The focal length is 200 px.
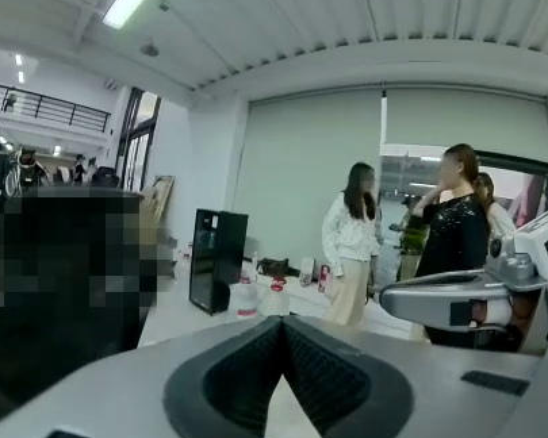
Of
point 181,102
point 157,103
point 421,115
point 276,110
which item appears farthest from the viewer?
point 157,103

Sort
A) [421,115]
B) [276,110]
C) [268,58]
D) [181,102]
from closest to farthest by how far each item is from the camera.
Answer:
1. [421,115]
2. [268,58]
3. [276,110]
4. [181,102]

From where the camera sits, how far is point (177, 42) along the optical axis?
1.805m

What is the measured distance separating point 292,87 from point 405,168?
1593 mm

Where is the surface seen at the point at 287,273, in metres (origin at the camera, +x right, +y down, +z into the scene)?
(0.158, 0.648, 2.359)

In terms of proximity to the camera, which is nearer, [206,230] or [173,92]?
[206,230]

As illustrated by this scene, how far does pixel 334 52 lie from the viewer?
1.762 m

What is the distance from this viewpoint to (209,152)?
2.832 meters

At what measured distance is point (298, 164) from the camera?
2323mm

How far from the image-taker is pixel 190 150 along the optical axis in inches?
120.95

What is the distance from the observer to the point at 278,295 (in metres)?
1.707

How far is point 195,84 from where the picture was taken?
279.0 cm

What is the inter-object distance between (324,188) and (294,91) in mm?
1306

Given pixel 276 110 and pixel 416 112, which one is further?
pixel 276 110

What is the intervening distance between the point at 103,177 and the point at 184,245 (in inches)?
79.33

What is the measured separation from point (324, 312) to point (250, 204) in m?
1.568

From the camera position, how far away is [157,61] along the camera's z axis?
2.140m

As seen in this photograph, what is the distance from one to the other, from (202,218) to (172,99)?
7.265 feet

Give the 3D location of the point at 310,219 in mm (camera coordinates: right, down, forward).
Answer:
(404, 8, 2235)

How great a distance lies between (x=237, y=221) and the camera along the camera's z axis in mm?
2093

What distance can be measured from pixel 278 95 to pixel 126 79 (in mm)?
2127

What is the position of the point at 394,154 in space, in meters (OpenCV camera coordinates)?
(1.200, -0.644, 1.807)
